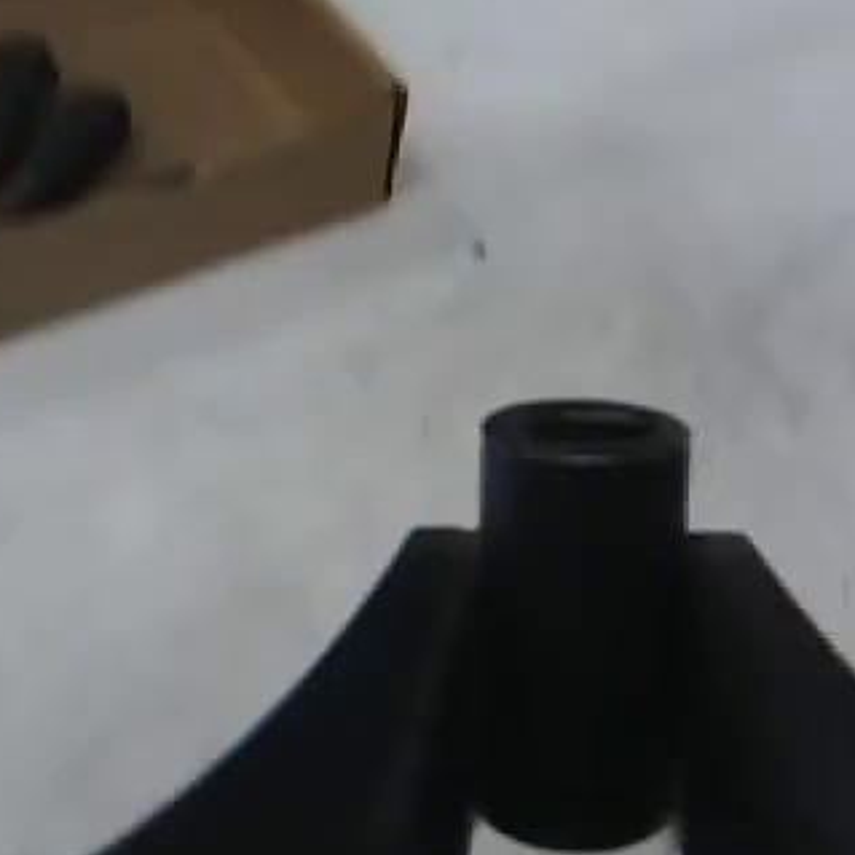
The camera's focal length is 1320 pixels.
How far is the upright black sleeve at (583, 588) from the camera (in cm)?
10.8
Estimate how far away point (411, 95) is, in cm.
44.1
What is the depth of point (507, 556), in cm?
10.5
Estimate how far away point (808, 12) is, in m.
0.521
